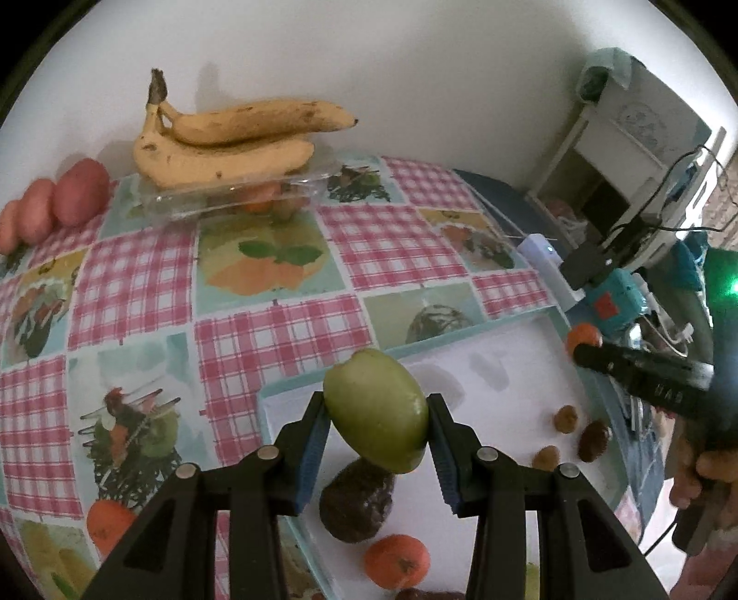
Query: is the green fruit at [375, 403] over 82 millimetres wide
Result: No.
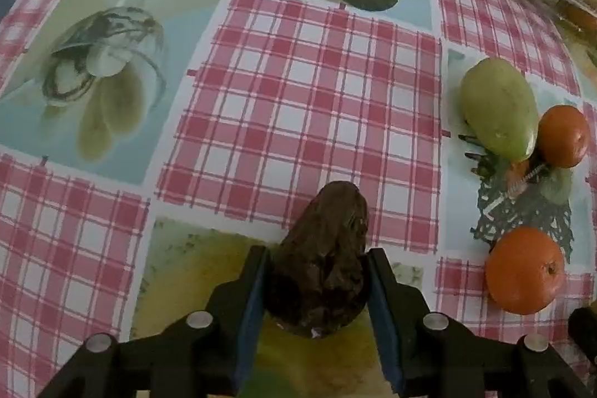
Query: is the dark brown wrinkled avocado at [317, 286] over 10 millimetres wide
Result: Yes.
